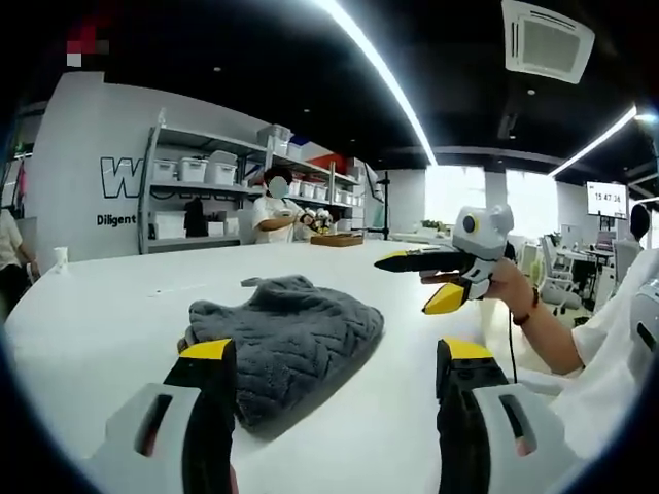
What's the distance to the grey towel @ (278,345) from the camera position in m?
0.18
depth of the point at (267,151)
In m, please.
2.46
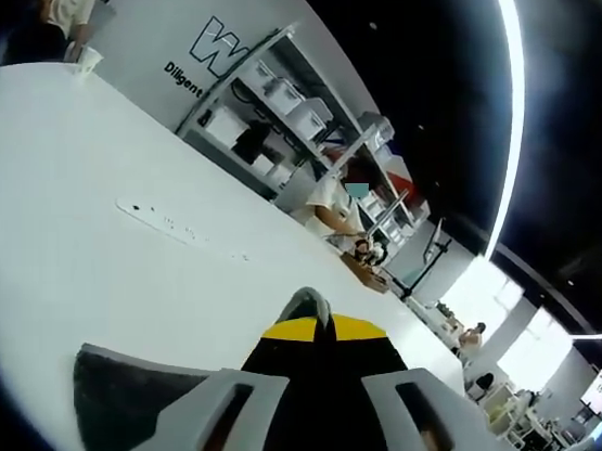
What's the distance to the point at (343,81) from the camera position in m?
2.56
depth of the point at (307,292)
In m, please.
0.13
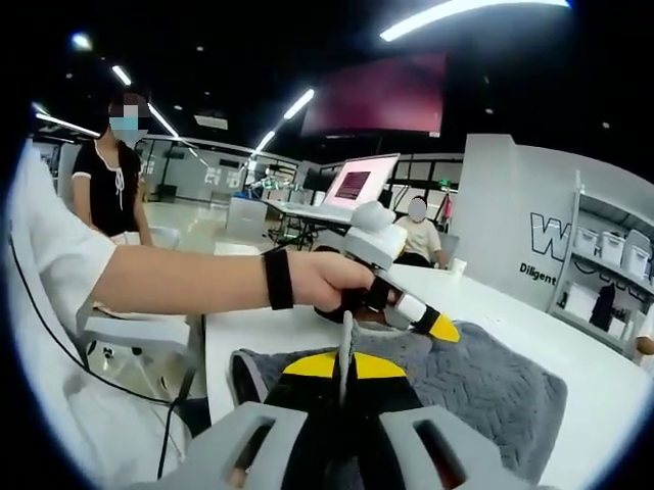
What's the distance to the laptop @ (358,184) from the camera position in m?
0.72
depth of the towel @ (480,373)
In m, please.
0.18
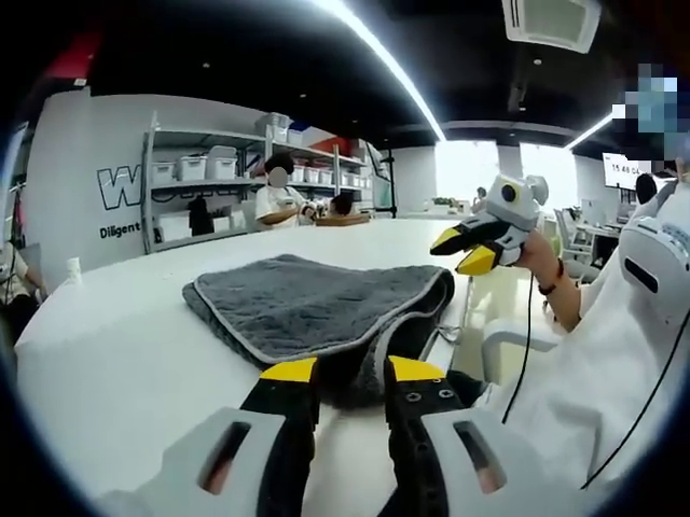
What's the distance to the grey towel @ (313,302) from the camera position in m?
0.23
depth of the point at (418,350)
In m, please.
0.18
